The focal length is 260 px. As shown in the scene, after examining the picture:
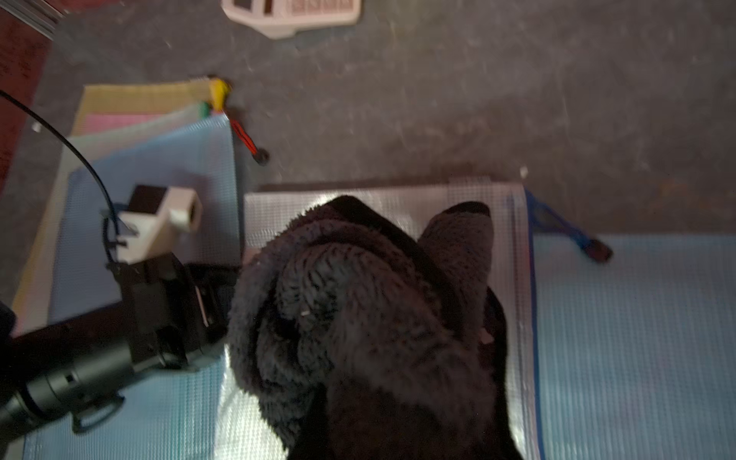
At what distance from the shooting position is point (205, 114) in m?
0.287

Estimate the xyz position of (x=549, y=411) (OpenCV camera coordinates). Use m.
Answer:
(0.129, 0.119, 0.179)

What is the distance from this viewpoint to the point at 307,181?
258 mm

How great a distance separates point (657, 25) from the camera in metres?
0.211

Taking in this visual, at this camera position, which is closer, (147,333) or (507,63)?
(147,333)

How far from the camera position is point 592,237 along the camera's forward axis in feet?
0.632

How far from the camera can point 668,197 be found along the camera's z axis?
18.7cm

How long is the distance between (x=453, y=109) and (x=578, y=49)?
11.2 centimetres

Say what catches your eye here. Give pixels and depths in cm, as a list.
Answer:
- document bag [506,223]: 20.9 cm

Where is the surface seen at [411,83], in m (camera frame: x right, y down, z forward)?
(0.047, -0.132, 0.253)

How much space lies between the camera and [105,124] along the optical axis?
1.121 feet

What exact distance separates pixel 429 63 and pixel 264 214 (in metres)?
0.215

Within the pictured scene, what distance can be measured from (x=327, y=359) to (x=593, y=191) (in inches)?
9.26

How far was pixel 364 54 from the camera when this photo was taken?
0.890 feet

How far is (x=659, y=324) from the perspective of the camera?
174 mm

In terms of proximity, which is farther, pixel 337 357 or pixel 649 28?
pixel 649 28

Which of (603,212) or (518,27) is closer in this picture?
(603,212)

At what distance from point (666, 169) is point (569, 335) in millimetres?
137
